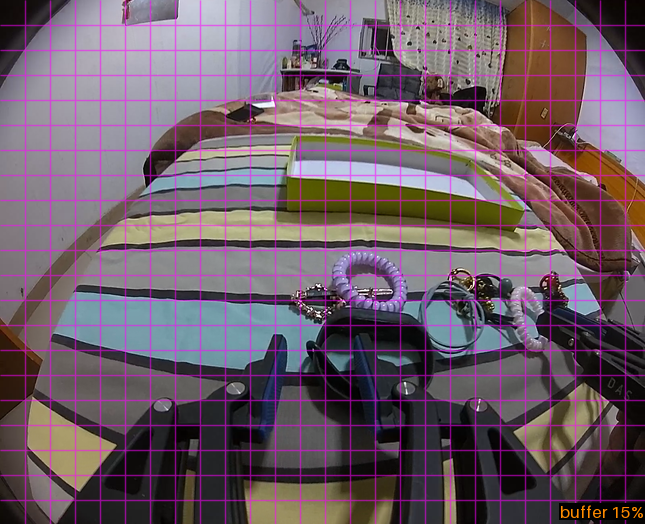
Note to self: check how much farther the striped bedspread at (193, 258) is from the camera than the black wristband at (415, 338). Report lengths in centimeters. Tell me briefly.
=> The striped bedspread at (193, 258) sits 4 centimeters further back.
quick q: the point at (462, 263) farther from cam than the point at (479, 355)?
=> Yes.
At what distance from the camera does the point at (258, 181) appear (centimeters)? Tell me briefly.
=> I'd say 26 centimeters.
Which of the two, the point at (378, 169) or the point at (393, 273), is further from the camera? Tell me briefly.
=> The point at (378, 169), it's more distant.
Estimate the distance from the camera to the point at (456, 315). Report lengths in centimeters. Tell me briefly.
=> Looks like 15 centimeters.
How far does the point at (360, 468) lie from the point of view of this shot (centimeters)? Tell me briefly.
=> 8 centimeters.
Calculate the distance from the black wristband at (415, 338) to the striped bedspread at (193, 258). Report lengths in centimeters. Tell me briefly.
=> 16 centimeters or so.
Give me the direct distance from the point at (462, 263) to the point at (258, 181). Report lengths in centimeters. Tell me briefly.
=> They're about 23 centimeters apart.
